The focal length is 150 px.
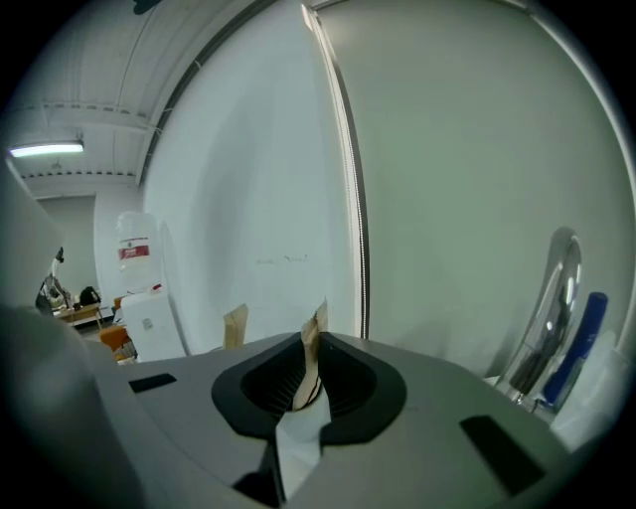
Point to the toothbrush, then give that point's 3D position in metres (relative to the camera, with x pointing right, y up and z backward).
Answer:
(312, 348), at (-0.002, -0.065, -0.097)

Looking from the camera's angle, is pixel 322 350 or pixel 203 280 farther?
pixel 203 280

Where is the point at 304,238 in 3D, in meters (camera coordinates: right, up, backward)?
(-0.015, 0.027, -0.216)

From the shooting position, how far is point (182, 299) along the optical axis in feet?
1.882

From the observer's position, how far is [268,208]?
0.243 m

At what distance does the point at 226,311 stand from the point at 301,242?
0.304m

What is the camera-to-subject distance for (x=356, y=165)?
0.983ft

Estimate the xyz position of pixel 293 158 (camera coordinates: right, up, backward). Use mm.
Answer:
(-34, 155, -210)

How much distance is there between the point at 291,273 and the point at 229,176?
10.70 inches

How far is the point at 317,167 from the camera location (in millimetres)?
194

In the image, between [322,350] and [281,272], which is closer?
[322,350]

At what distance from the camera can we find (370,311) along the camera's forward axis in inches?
12.66

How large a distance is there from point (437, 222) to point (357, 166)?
206mm

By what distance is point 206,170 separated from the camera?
0.349m

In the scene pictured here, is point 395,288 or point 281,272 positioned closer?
point 281,272

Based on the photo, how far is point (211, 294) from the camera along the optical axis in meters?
0.385

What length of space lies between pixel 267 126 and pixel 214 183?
0.682ft

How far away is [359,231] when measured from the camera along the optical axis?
1.013 feet
